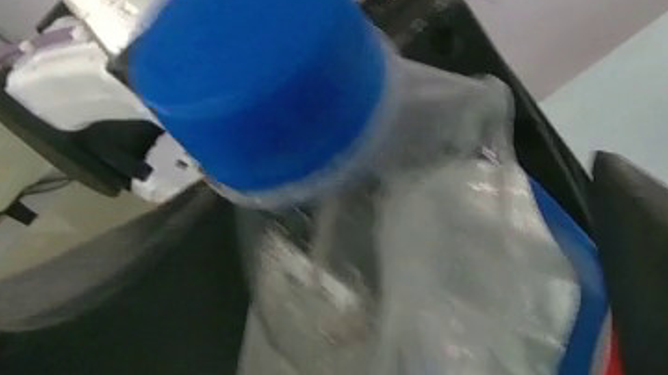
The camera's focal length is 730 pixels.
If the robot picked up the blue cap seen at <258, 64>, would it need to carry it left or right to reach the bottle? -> right
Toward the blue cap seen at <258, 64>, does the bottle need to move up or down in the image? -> up
